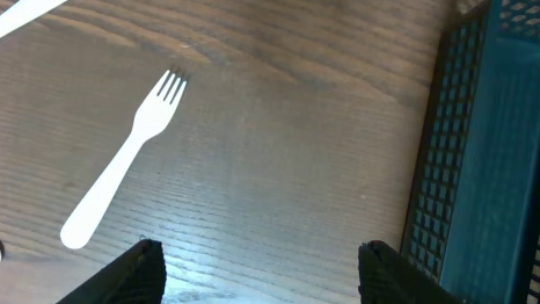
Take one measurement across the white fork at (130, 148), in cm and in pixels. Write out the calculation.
True span ≈ 16.5 cm
Opposite edges: (66, 246), (180, 75)
Apparent span = √((180 − 66)² + (246 − 75)²) = 206 px
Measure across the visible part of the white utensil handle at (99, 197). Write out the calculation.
True span ≈ 10.2 cm
Opposite edges: (67, 246), (137, 140)
Apparent span = √((137 − 67)² + (246 − 140)²) = 127 px
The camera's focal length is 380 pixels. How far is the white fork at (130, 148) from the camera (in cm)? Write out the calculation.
Distance from the camera = focal length × true span ÷ apparent span = 380 × 16.5 ÷ 206 = 30.4 cm
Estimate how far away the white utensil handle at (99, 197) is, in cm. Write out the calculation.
Distance from the camera = focal length × true span ÷ apparent span = 380 × 10.2 ÷ 127 = 30.5 cm
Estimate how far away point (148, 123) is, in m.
0.305
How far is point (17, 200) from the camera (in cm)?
30.0
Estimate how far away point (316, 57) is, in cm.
31.7
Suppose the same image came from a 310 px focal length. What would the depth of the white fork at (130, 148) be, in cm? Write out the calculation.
Distance from the camera = focal length × true span ÷ apparent span = 310 × 16.5 ÷ 206 = 24.8 cm
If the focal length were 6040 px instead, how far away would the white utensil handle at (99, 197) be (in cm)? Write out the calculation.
Distance from the camera = focal length × true span ÷ apparent span = 6040 × 10.2 ÷ 127 = 485.1 cm
